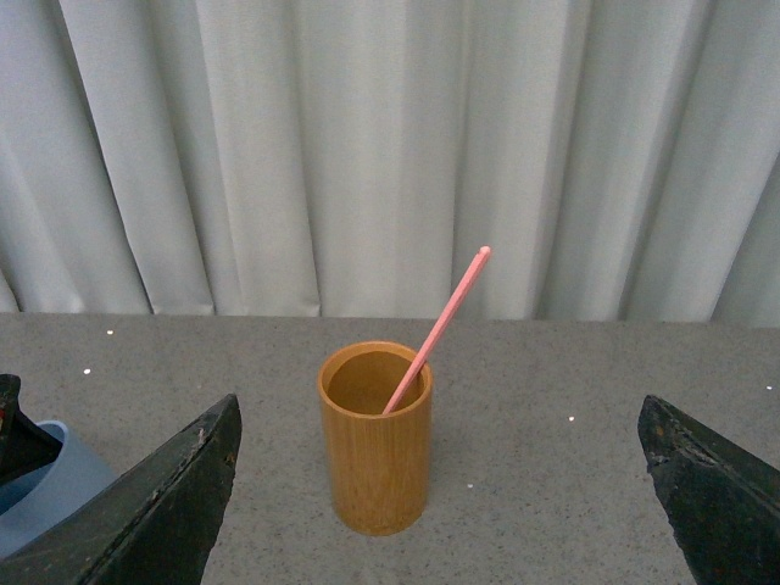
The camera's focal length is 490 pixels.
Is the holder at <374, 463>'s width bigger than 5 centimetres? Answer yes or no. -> Yes
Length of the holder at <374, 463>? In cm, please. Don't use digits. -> Fifteen centimetres
